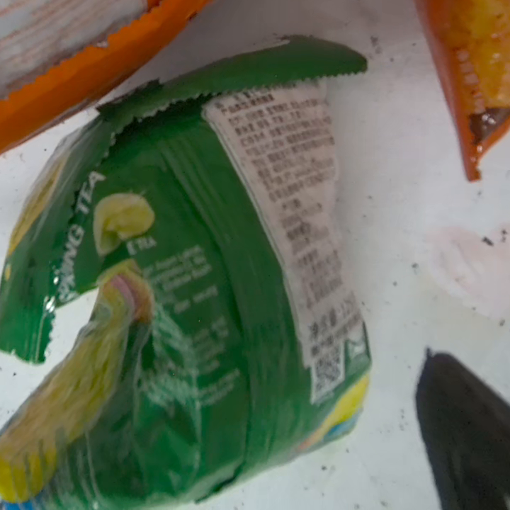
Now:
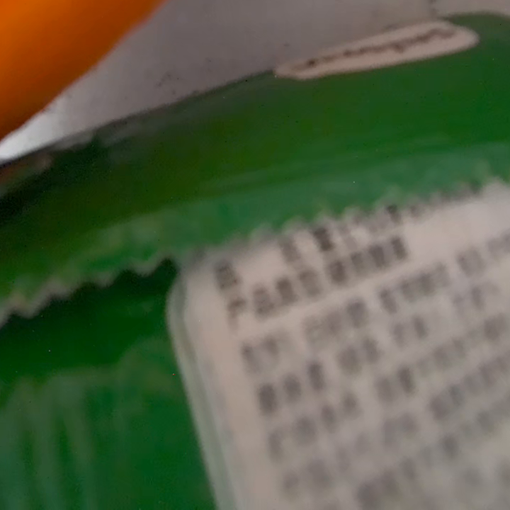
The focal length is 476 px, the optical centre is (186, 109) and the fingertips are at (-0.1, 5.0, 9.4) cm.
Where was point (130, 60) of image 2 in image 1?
[154, 65]
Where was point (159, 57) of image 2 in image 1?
[170, 60]
